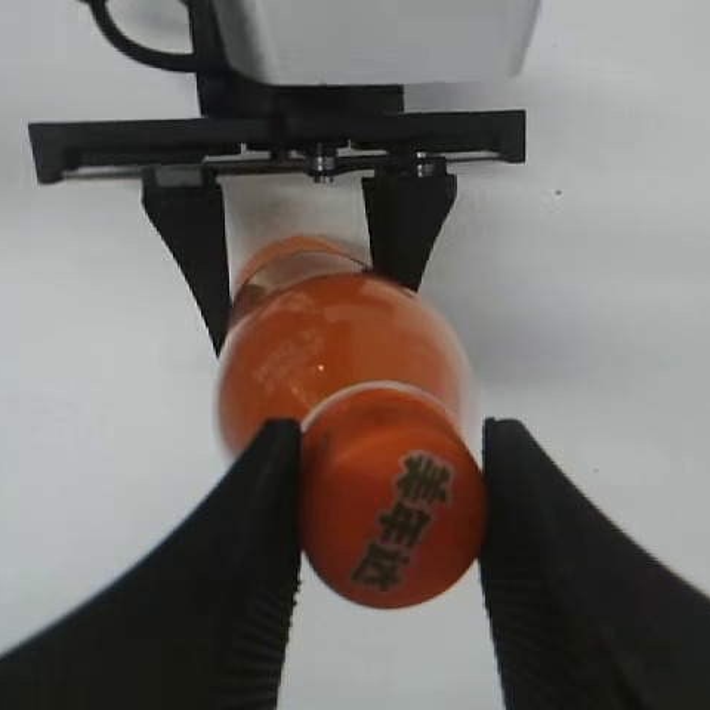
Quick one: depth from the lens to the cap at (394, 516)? 0.105 m.
